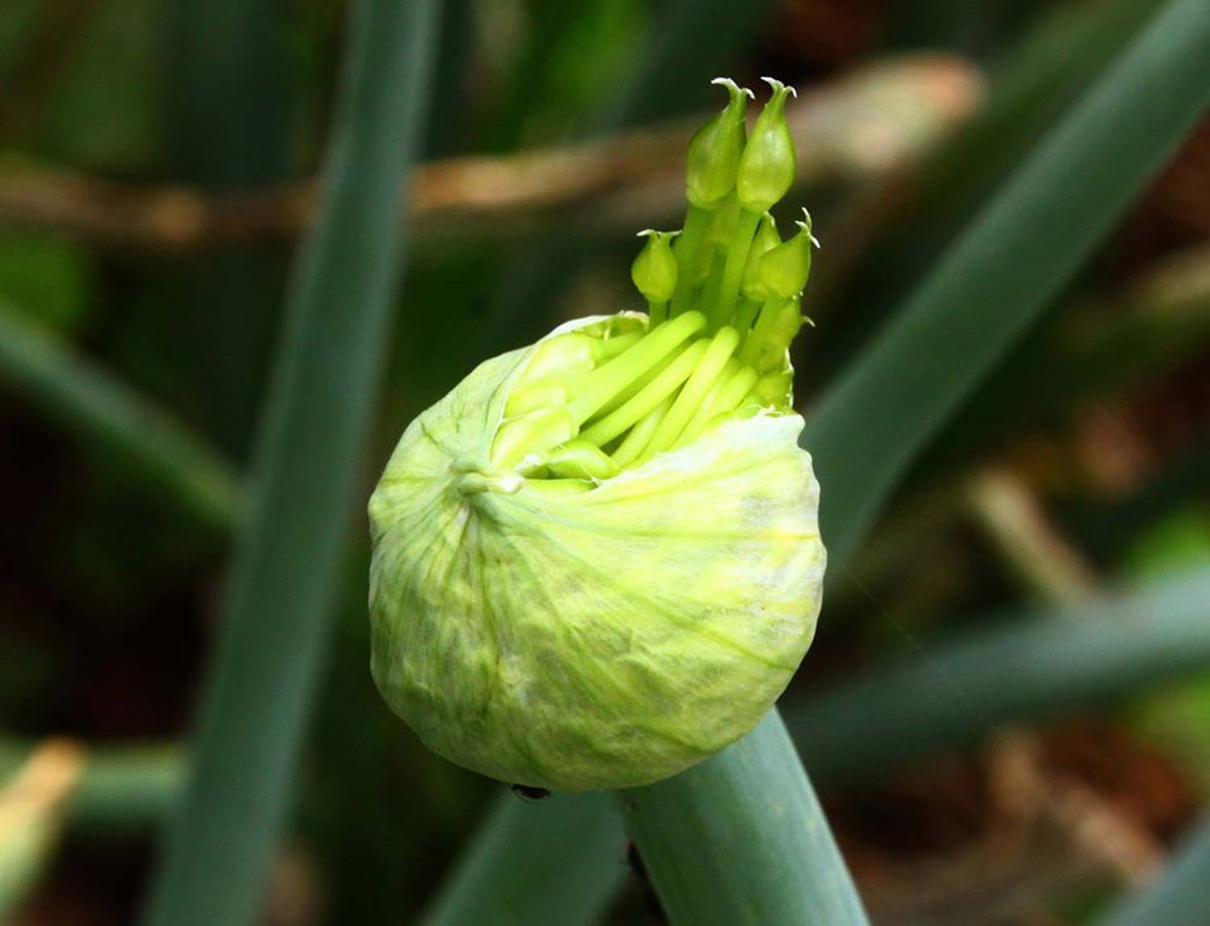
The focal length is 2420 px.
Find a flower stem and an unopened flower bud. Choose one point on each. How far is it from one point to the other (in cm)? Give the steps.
Flower stem: pixel (632, 364), depth ≈ 15.5 cm
Unopened flower bud: pixel (767, 155), depth ≈ 15.8 cm
Offset in the image plane ≈ 1.6 cm
Depth offset = 15.8 − 15.5 = 0.3 cm
Distance = √(offset in the image plane² + depth offset²) = √(1.6² + 0.3²) = 1.6 cm
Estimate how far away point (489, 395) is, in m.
0.156
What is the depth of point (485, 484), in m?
0.149
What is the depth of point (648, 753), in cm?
14.9
